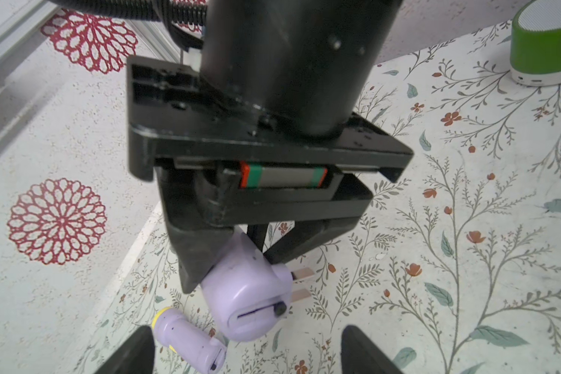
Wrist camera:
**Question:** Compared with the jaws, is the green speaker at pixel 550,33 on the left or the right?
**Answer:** Right

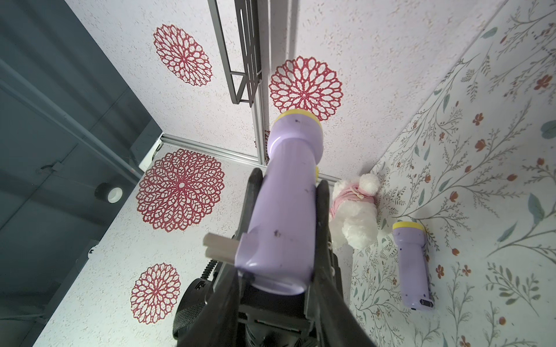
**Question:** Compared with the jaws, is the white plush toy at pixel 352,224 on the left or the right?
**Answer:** Right

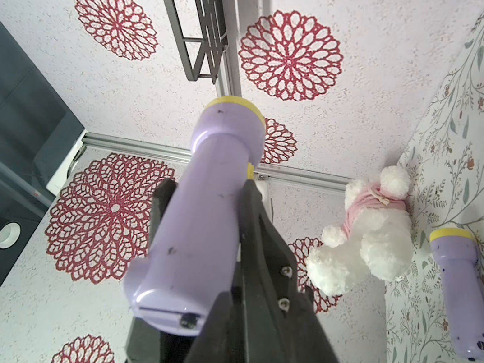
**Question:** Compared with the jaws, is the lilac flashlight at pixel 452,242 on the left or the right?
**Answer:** Right

